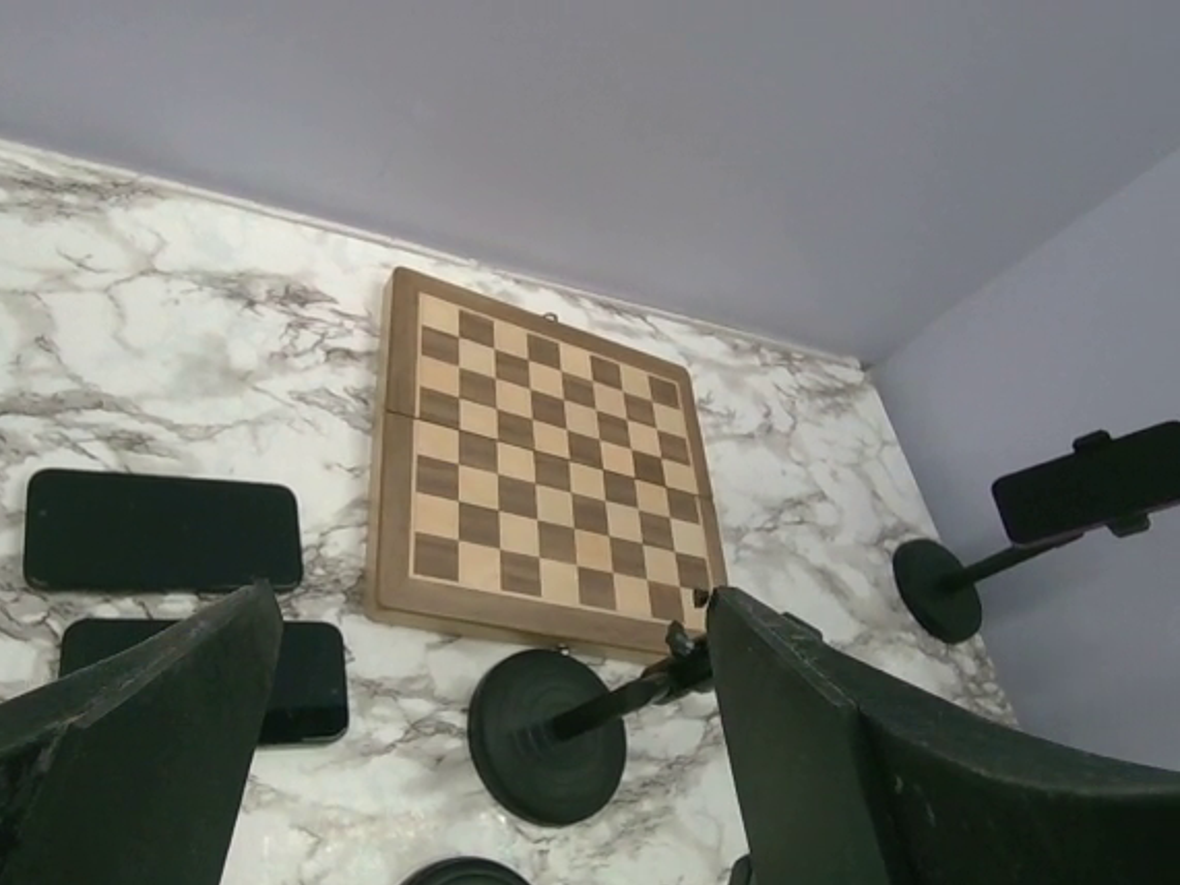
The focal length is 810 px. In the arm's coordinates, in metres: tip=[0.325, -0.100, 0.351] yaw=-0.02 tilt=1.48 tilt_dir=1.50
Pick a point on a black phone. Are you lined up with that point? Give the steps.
Black phone: at (306, 712)
Going straight down, the gripper lands at: (184, 881)
Gap right in the picture: about 0.045 m
Gap up in the picture: about 0.090 m
Picture right, in the arm's axes = (cos(yaw), sin(yaw)) = (cos(-0.02), sin(-0.02)) = (1.000, -0.020)
Picture up, in the arm's axes = (-sin(yaw), cos(yaw)) = (0.020, 1.000)
Move = gap right * picture right + gap up * picture up = 0.045 * (1.000, -0.020) + 0.090 * (0.020, 1.000) = (0.047, 0.089) m
Goal = tip + move = (0.325, -0.100) + (0.047, 0.089) = (0.372, -0.011) m
Length of the move = sqrt(0.047^2 + 0.089^2) = 0.101 m
Lined up (within 0.02 m)? 0.101 >= 0.02, so no
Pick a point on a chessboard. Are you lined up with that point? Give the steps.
Chessboard: at (542, 501)
Going straight down, the gripper lands at: (184, 881)
Gap right in the picture: about 0.185 m
Gap up in the picture: about 0.264 m
Picture right, in the arm's axes = (cos(yaw), sin(yaw)) = (cos(-0.02), sin(-0.02)) = (1.000, -0.020)
Picture up, in the arm's axes = (-sin(yaw), cos(yaw)) = (0.020, 1.000)
Move = gap right * picture right + gap up * picture up = 0.185 * (1.000, -0.020) + 0.264 * (0.020, 1.000) = (0.190, 0.260) m
Goal = tip + move = (0.325, -0.100) + (0.190, 0.260) = (0.515, 0.160) m
Length of the move = sqrt(0.190^2 + 0.260^2) = 0.322 m
Lined up (within 0.02 m)? 0.322 >= 0.02, so no
